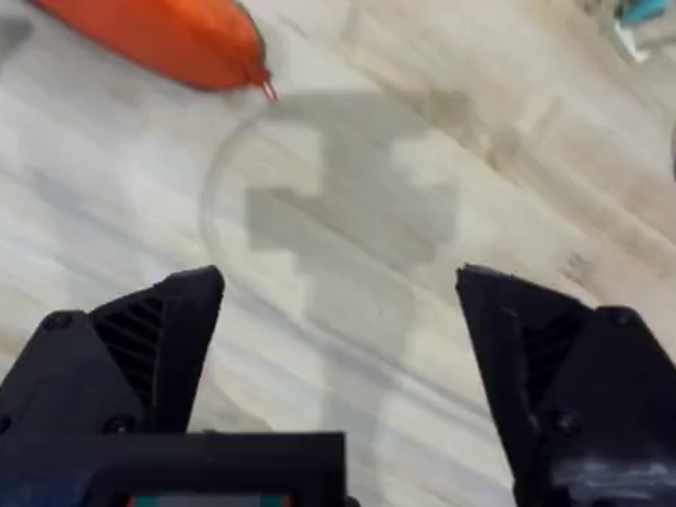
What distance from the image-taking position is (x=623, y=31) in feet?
1.509

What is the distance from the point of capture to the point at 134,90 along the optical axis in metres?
0.442

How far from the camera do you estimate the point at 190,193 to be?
469 mm

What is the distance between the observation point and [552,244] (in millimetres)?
524

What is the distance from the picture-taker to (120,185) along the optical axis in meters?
0.460

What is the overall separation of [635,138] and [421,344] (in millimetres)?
294

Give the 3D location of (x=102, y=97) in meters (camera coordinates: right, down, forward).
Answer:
(-0.203, -0.134, 0.440)

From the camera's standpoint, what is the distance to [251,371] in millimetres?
522

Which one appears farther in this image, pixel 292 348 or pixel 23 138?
pixel 292 348

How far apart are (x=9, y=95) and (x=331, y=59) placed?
0.902 feet

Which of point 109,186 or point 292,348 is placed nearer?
point 109,186

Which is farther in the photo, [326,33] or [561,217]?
[561,217]

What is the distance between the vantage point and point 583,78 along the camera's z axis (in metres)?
0.484

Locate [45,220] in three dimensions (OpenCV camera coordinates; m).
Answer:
(-0.262, -0.030, 0.460)

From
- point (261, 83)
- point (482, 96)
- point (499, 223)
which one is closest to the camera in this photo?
point (261, 83)

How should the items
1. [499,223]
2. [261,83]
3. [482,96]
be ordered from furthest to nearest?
1. [499,223]
2. [482,96]
3. [261,83]

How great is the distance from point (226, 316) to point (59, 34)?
284 mm

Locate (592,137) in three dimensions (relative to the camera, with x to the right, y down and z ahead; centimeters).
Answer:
(24.7, -11.3, 50.0)

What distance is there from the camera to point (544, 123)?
0.491 metres

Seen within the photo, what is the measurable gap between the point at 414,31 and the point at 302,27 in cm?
10.0

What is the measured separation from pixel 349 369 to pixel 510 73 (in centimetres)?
32.8

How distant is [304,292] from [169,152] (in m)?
0.180

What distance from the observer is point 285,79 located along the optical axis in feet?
1.488
